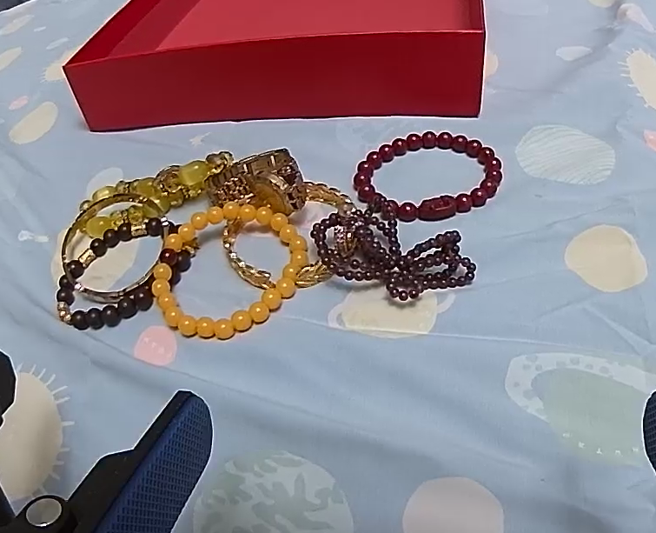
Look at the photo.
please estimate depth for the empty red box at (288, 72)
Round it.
~26 centimetres
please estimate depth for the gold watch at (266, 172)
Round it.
~23 centimetres
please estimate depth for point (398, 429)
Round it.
~16 centimetres
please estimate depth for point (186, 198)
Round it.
~26 centimetres
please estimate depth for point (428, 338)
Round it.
~18 centimetres
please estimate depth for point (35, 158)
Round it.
~31 centimetres
